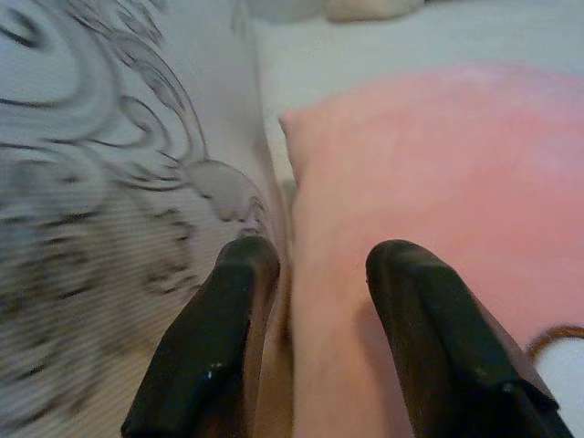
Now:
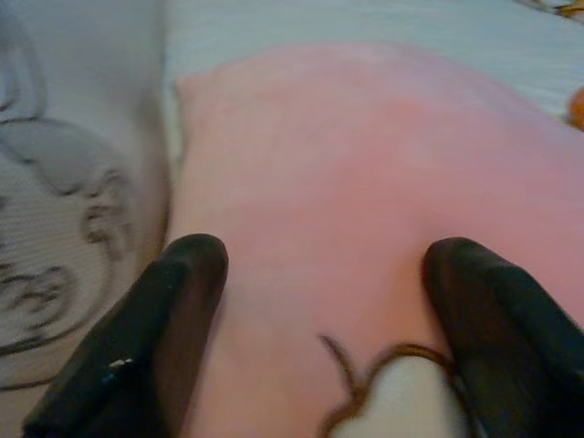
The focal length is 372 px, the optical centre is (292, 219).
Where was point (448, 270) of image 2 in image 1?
on the gripper
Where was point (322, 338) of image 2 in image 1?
hidden
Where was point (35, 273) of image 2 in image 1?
hidden
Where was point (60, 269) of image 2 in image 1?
hidden
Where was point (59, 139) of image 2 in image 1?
[218, 175]
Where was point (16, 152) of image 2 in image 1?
[198, 189]
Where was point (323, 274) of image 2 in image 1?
hidden
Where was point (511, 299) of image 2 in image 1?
on the gripper
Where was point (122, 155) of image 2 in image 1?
[256, 185]
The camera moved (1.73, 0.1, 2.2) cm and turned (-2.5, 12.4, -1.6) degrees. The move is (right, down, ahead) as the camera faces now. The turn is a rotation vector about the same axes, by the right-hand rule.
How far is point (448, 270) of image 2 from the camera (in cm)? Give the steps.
Match in image 1: it moves with the camera, so can't triangulate
Depth ≈ 9.0 cm
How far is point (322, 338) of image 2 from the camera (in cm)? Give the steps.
Match in image 1: hidden, so can't triangulate
Depth ≈ 9.2 cm
